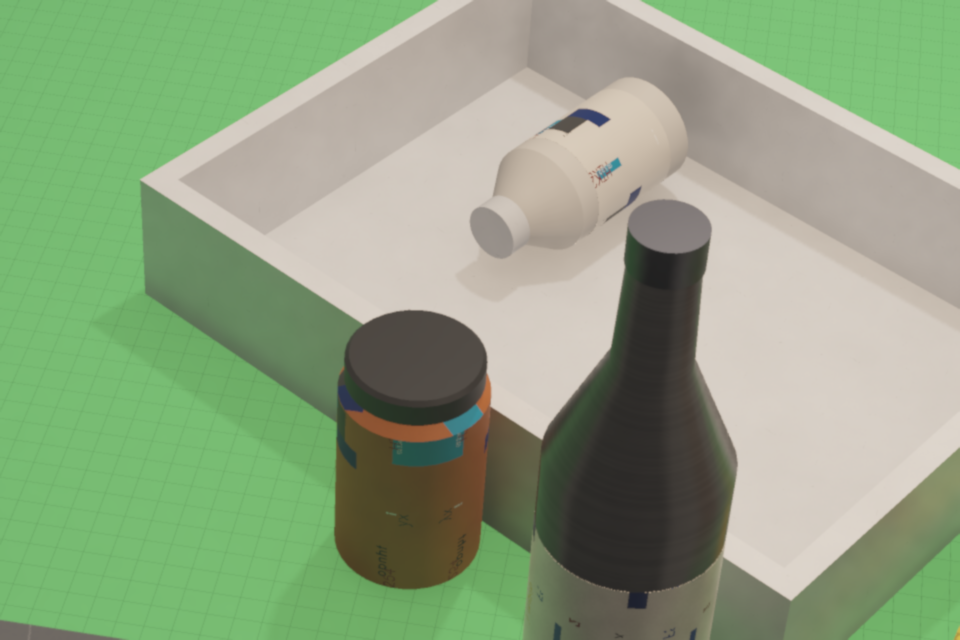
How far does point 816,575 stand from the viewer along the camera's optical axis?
110.1 cm

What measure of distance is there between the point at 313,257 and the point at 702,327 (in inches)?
8.12

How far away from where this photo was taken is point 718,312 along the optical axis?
133.4cm

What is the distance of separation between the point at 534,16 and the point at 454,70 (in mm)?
65

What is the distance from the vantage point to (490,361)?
1.297 meters

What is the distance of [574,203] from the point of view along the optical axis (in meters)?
1.327

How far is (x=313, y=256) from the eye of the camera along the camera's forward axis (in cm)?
135.0

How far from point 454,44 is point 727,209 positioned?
175 millimetres

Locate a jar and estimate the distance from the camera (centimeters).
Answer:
[411,449], 111.5 centimeters

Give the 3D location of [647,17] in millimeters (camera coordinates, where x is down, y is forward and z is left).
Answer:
(-165, 1403, -91)

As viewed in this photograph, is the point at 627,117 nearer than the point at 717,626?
No

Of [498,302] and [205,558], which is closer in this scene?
[205,558]

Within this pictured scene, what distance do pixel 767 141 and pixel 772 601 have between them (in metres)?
0.357

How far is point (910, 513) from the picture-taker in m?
1.156

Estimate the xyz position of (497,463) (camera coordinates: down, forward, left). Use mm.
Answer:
(66, 1186, -8)

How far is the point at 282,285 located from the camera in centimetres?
123.5

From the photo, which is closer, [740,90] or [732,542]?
[732,542]

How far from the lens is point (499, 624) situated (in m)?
1.170
